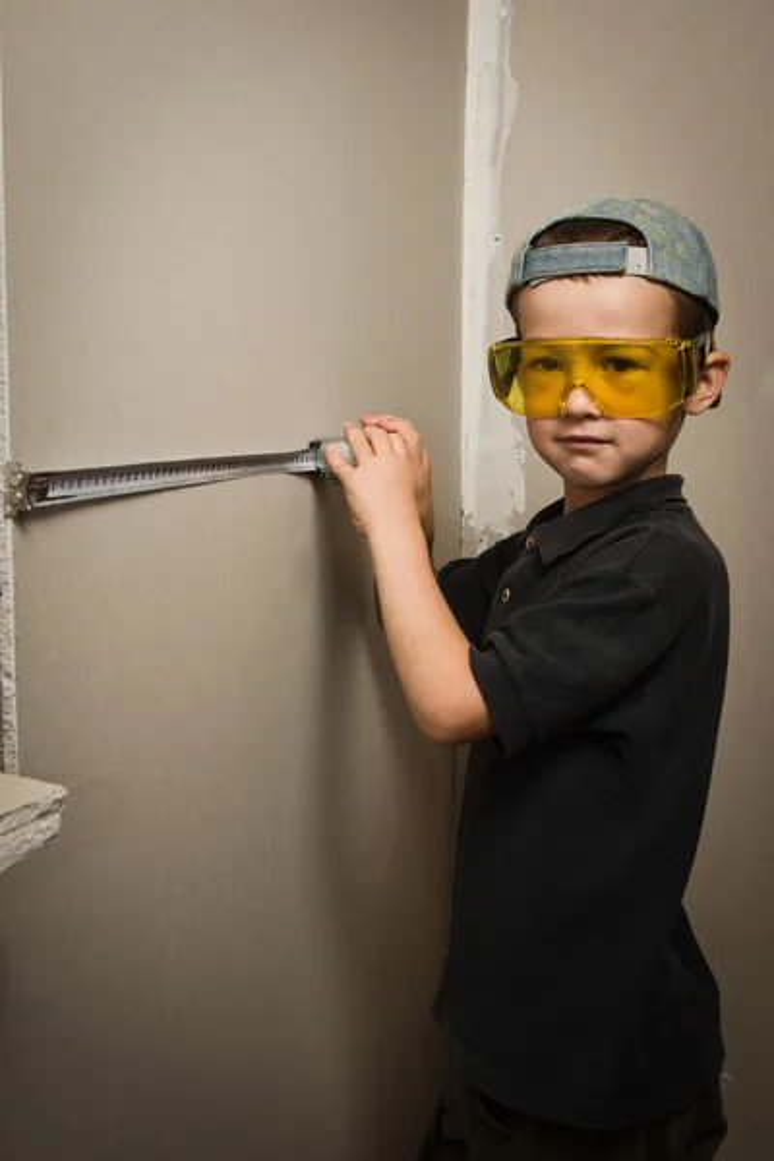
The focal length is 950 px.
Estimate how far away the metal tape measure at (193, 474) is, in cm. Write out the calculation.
Endpoints: (4, 487), (352, 459)
Real size: about 22.3 cm
Apparent size = sqrt((352 - 4)^2 + (487 - 459)^2) = 349 px
Distance = focal length * real size / apparent size = 950 * 22.3 / 349 = 60.7 cm
